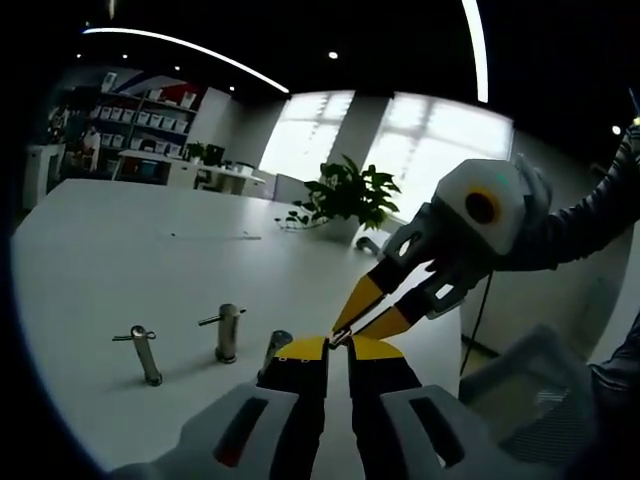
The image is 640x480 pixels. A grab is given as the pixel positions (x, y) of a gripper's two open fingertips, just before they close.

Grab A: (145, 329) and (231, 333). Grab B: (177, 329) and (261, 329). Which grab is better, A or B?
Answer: B

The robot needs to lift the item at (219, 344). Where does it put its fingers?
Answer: [[183, 334], [258, 333]]

